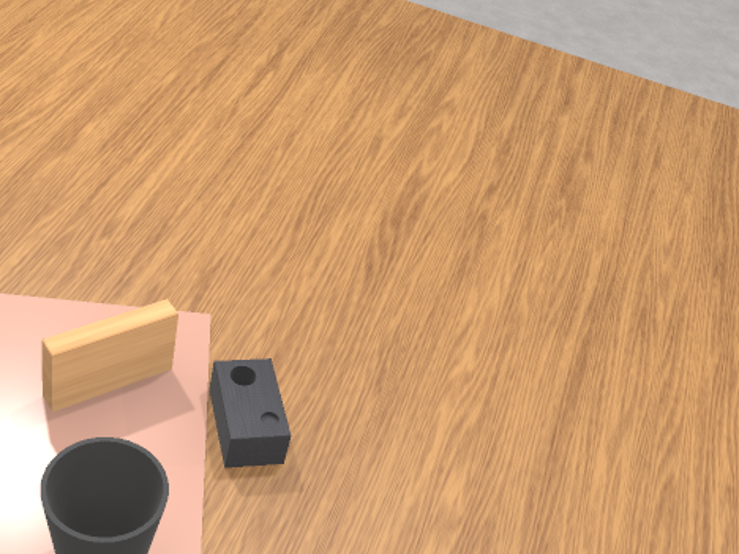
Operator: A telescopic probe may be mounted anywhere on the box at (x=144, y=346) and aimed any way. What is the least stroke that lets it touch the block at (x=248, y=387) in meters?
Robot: 0.03 metres.
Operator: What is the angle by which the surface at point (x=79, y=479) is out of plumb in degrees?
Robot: 8°.
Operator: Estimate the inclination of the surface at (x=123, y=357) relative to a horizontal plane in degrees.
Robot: 90°.
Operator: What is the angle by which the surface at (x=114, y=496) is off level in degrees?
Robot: 82°.
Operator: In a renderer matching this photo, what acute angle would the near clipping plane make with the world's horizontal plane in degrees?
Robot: 50°.
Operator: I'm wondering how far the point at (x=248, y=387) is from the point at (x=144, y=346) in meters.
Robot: 0.07 metres.
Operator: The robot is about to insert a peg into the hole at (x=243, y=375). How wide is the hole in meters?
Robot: 0.02 metres.
